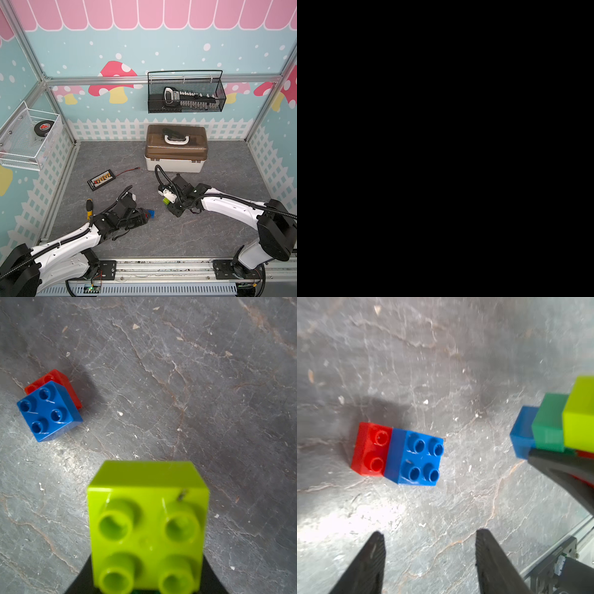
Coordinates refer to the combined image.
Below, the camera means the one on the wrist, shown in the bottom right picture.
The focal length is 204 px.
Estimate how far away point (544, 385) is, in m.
0.332
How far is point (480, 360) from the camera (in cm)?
22.5
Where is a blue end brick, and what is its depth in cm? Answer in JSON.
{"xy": [523, 434], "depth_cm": 16.4}
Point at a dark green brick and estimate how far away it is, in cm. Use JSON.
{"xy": [548, 427], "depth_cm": 14.0}
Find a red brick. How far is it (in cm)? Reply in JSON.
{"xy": [371, 449], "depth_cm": 13.0}
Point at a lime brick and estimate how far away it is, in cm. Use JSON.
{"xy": [589, 415], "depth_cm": 11.6}
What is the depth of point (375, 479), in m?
0.154
